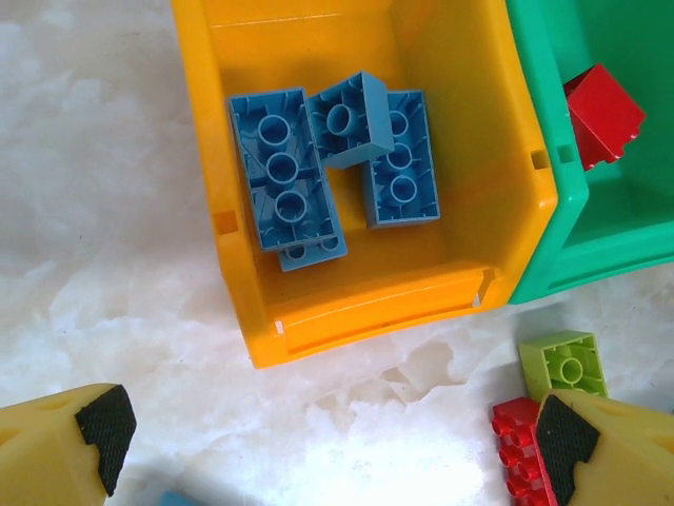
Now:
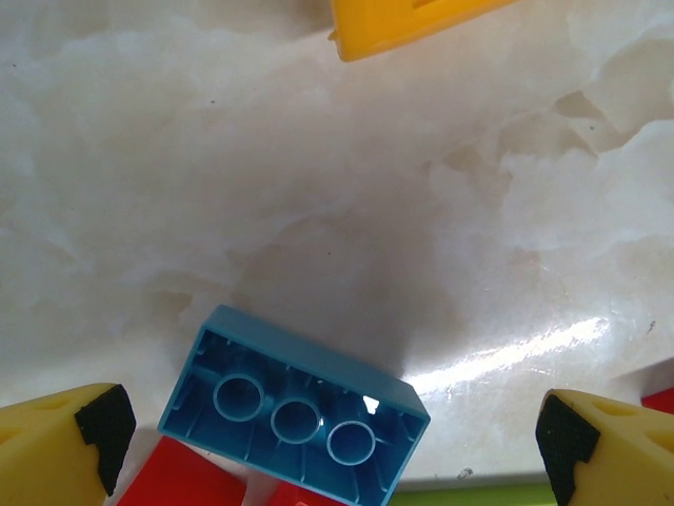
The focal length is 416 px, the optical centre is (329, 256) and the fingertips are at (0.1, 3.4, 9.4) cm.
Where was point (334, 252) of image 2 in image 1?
[244, 456]
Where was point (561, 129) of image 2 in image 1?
[385, 388]
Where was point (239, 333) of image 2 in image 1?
out of view
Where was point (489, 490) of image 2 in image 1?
out of view
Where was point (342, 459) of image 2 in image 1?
out of view
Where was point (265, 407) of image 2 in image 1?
out of view
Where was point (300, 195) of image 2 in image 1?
[227, 419]
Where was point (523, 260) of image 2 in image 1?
[361, 466]
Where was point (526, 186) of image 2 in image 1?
[364, 420]
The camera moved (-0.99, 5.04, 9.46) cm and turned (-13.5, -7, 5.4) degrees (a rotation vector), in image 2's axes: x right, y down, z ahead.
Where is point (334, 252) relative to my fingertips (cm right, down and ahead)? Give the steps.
Match in image 1: (244, 456)
Lens distortion: small
Without the rotation = (244, 456) rotated by (13.5, 7, -5.4) degrees = (314, 348)
Parallax in y = 348 - 252 = 96 px
Pixels from centre = 348 - 256 = 92 px
Depth = (focal length * move down - pixels from centre * move ahead) / parallax = (416 * 5.04 - 92 * 9.46) / 96 = (2096.64 - 870.32) / 96 = 1226.32 / 96 = 12.8 cm
Right of the camera = (x - centre x) * depth / focal length = (334 - 329) * 12.8 / 416 = 0.2 cm
Down from the camera = (y - centre y) * depth / focal length = (252 - 256) * 12.8 / 416 = -0.1 cm
From the fingertips = (right, down, depth) - fingertips = (0.2, -0.1, 12.8) - (0.1, 3.4, 9.4) = (0.1, -3.5, 3.4) cm
If I closed now, would that point be between the fingertips? no
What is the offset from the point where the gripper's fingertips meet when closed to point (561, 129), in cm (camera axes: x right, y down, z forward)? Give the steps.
Match in image 1: (385, 388)
Lens distortion: small
Without the rotation = (385, 388) rotated by (13.5, 7, -5.4) degrees = (442, 280)
Parallax in y = 280 - 129 = 151 px
Pixels from centre = 280 - 256 = 24 px
Depth = (focal length * move down - pixels from centre * move ahead) / parallax = (416 * 5.04 - 24 * 9.46) / 151 = (2096.64 - 227.04) / 151 = 1869.6 / 151 = 12.4 cm
Right of the camera = (x - centre x) * depth / focal length = (561 - 329) * 12.4 / 416 = 6.9 cm
Down from the camera = (y - centre y) * depth / focal length = (129 - 256) * 12.4 / 416 = -3.8 cm
From the fingertips = (right, down, depth) - fingertips = (6.9, -3.8, 12.4) - (0.1, 3.4, 9.4) = (6.8, -7.2, 3.0) cm
If I closed now, would that point be between the fingertips? no
